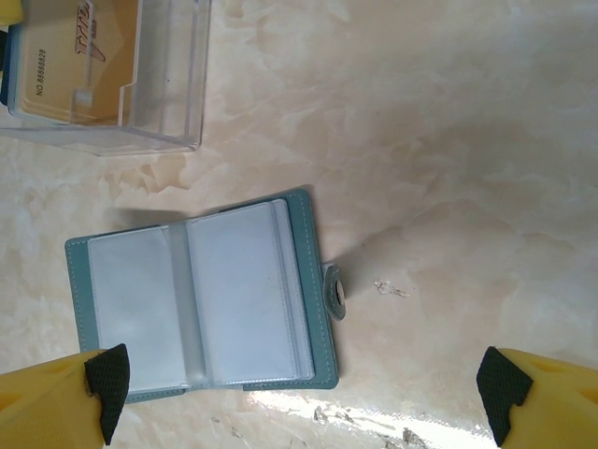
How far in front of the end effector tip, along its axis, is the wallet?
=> 4.1 inches.
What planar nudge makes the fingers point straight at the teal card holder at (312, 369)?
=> Right 0.3 inches, then down 2.9 inches.
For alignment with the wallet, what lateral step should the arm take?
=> Left 1.7 inches.
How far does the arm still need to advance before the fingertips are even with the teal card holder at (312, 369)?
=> 2.7 inches.
